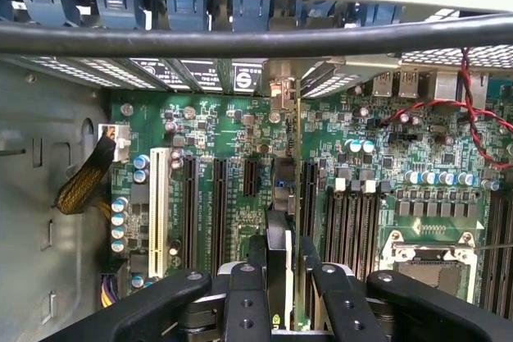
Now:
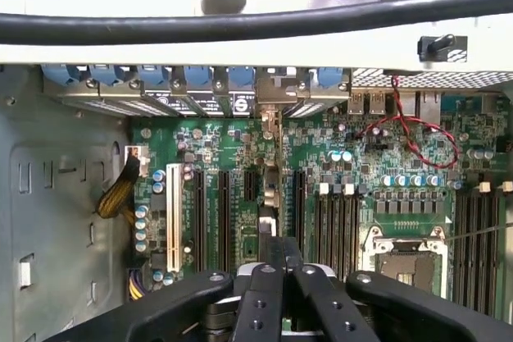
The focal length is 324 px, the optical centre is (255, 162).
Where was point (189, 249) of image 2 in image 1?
[176, 251]
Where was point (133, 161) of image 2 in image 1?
[106, 142]
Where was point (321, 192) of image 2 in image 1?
[337, 188]
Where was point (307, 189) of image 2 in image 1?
[319, 184]
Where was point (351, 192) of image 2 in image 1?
[373, 189]
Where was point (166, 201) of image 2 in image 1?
[149, 192]
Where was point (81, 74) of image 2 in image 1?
[17, 14]
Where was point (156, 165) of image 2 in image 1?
[139, 149]
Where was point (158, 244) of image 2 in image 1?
[139, 243]
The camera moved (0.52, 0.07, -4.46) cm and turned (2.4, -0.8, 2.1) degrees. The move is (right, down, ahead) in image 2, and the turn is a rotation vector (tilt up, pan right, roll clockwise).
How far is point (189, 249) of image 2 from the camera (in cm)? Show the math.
Match in image 1: (176, 251)
Lens distortion: small
Without the rotation = (176, 251) rotated by (-2.4, 0.8, -2.1) degrees = (183, 268)
Parallax in y = 268 - 249 = 19 px
Pixels from centre = 268 - 162 = 106 px
Depth = (focal length × move down - pixels from centre × move ahead) / parallax = (324 × 0.07 - 106 × (-4.46)) / 19 = (22.68 - (-472.76)) / 19 = 495.44 / 19 = 26.1 cm
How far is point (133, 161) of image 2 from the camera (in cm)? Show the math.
Match in image 1: (106, 142)
Lens distortion: small
Without the rotation = (106, 142) rotated by (-2.4, 0.8, -2.1) degrees = (111, 161)
Parallax in x = 111 - 133 = -22 px
Pixels from centre = 111 - 255 = -144 px
Depth = (focal length × move right - pixels from centre × move ahead) / parallax = (324 × 0.52 - (-144) × (-4.46)) / (-22) = (168.48 - 642.24) / (-22) = -473.76 / (-22) = 21.5 cm
